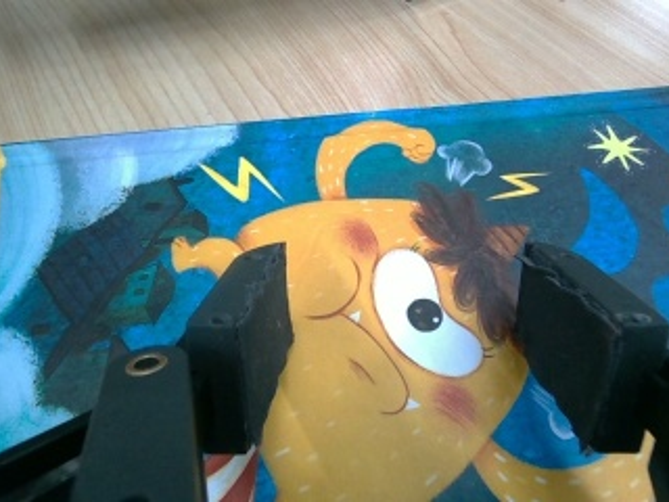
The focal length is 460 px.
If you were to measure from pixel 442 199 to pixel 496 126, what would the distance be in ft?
0.12

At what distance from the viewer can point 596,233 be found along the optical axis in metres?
0.12

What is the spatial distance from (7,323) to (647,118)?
0.621 ft

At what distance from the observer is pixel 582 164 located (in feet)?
0.42

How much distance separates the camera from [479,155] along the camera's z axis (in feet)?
0.44

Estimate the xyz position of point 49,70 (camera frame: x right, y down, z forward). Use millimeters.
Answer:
(-129, -82, 215)

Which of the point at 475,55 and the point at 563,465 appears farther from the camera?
the point at 475,55

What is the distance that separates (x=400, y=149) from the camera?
136 millimetres

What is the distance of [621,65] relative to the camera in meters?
0.19

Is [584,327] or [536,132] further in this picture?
[536,132]

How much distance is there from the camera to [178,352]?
0.226 ft

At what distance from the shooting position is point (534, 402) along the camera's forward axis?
95 mm

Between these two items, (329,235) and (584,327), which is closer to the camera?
(584,327)

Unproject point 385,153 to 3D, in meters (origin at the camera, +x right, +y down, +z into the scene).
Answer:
(0.016, -0.029, 0.136)

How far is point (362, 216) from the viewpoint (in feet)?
0.41

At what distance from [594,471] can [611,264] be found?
0.05 metres

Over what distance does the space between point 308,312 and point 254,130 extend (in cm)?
6.5

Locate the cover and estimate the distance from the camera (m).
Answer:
(417, 314), 0.108 m
